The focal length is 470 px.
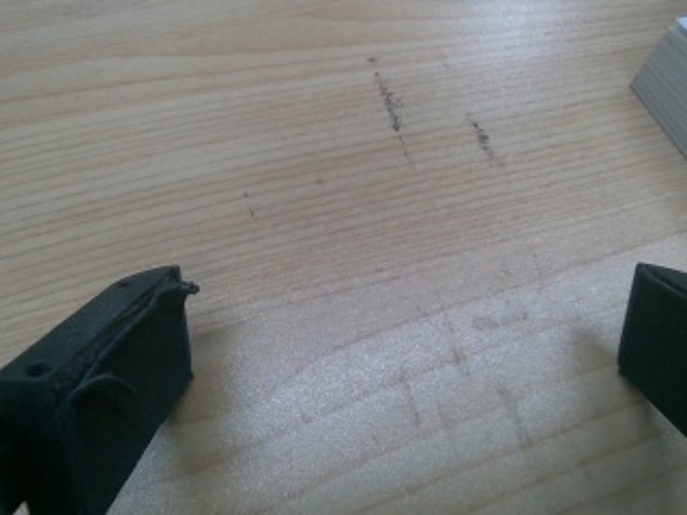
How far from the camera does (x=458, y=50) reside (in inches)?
5.53

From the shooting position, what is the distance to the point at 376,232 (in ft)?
0.37

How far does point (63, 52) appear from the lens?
146 mm

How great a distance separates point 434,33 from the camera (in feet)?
0.47

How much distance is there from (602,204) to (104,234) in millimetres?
124

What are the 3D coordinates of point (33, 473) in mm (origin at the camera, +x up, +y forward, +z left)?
(-27, 59, 39)

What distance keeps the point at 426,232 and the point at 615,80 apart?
0.254ft

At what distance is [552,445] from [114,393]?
7.9 cm

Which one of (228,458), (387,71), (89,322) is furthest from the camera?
(387,71)

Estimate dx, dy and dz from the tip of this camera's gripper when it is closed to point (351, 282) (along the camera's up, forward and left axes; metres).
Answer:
(0.002, -0.005, 0.010)

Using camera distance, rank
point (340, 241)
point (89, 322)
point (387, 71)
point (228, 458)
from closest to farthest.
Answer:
point (89, 322)
point (228, 458)
point (340, 241)
point (387, 71)

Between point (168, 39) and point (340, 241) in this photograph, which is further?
point (168, 39)

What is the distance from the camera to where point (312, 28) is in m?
0.15

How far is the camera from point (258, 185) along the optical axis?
121mm

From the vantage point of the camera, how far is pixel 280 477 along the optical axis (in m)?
0.09

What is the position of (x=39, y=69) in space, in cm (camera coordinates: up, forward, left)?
(5.7, 14.3, 9.3)

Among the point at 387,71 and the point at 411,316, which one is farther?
the point at 387,71

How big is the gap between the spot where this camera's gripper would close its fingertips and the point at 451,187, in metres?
0.03

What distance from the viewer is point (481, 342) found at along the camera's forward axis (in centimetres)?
10.0

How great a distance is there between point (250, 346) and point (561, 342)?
67 mm

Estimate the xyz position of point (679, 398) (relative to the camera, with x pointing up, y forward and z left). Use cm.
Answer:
(-2.1, 6.9, -5.1)

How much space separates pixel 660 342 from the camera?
74 millimetres

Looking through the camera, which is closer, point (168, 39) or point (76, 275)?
point (76, 275)

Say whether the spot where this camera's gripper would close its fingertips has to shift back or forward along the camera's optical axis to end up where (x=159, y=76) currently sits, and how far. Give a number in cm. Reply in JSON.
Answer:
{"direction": "forward", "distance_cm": 2.7}

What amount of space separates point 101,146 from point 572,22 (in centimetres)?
14.6

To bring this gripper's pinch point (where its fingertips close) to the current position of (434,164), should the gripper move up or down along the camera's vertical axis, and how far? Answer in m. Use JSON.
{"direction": "up", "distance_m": 0.032}
